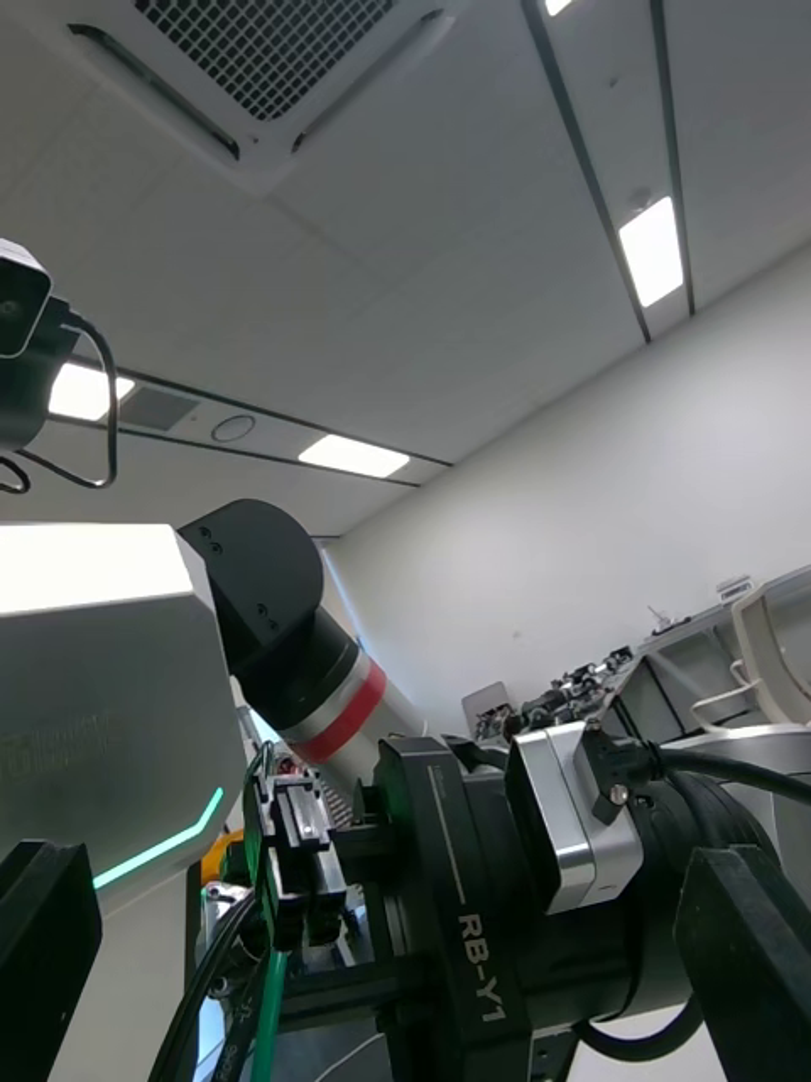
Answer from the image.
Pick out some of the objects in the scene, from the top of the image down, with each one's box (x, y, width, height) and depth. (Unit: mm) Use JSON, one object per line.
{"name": "white ceiling air conditioner", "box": [0, 0, 468, 194], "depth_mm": 1718}
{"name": "rectangular ceiling light", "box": [546, 0, 27, 17], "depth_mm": 2009}
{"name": "rectangular ceiling light", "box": [618, 196, 66, 112], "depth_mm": 3644}
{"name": "rectangular ceiling light", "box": [49, 363, 86, 58], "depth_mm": 2684}
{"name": "rectangular ceiling light", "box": [299, 434, 110, 44], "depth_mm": 4345}
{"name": "white office chair", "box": [691, 587, 120, 145], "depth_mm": 2419}

